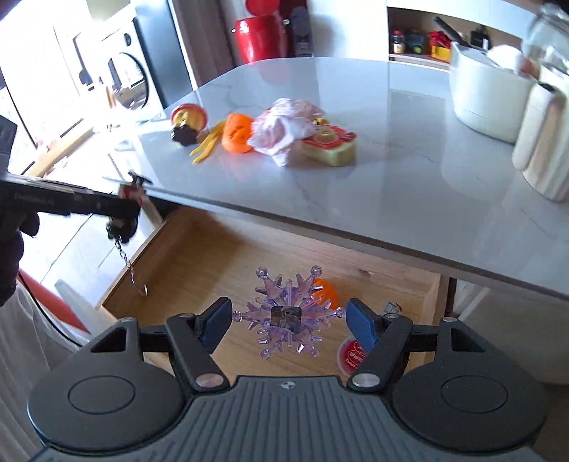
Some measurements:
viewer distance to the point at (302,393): 5 centimeters
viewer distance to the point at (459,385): 5 centimeters
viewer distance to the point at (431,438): 4 centimeters
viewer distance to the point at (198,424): 4 centimeters
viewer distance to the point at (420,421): 4 centimeters
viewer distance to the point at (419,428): 4 centimeters
